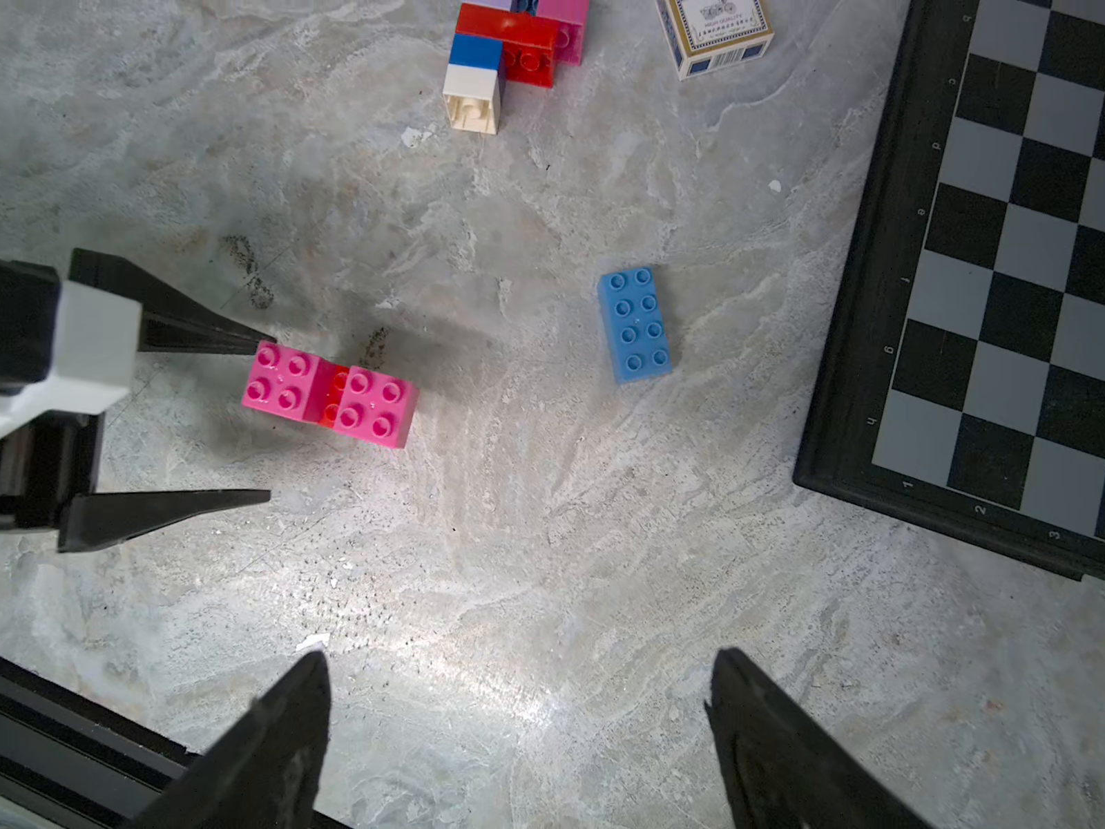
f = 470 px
Jaw opening for the blue brick seen at [633, 327] (m)? Tell me briefly.
Looks like 0.035 m.
Depth estimate for the white-and-blue card box seen at [717, 32], please. I need it in m. Tell me briefly.
0.304 m, roughly.
The blue brick seen at [633, 327] — how long is it (m)? Tell me briefly.
I'd guess 0.063 m.
